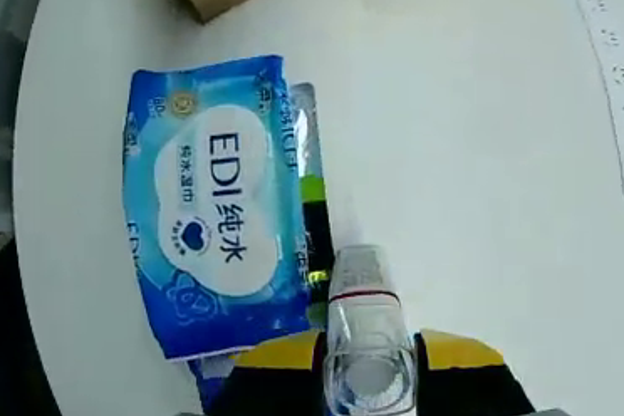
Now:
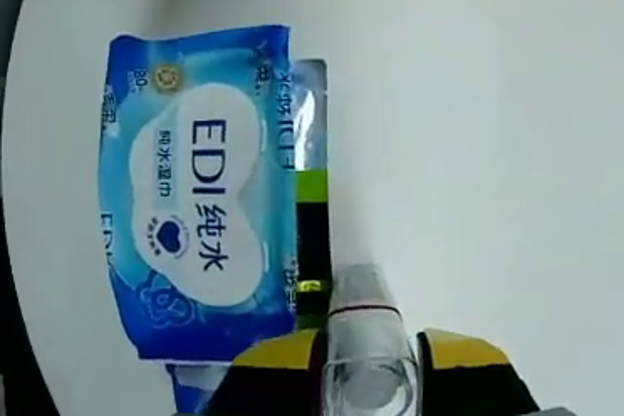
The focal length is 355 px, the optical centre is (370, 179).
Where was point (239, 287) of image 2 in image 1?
[257, 276]
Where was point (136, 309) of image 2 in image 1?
[164, 307]
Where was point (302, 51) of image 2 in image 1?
[293, 77]
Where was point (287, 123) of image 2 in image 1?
[290, 130]
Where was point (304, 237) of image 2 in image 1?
[309, 231]
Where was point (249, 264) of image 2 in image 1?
[265, 254]
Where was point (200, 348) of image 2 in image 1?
[225, 337]
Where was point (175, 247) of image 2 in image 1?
[198, 245]
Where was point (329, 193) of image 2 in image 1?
[326, 196]
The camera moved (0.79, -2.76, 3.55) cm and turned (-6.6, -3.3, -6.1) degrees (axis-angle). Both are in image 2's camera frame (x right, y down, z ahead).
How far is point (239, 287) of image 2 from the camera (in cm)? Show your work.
In image 1: (257, 276)
Lens distortion: too large to triangulate
Depth ≈ 16.2 cm
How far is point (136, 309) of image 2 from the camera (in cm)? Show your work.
In image 1: (164, 307)
Lens distortion: too large to triangulate
Depth ≈ 15.3 cm
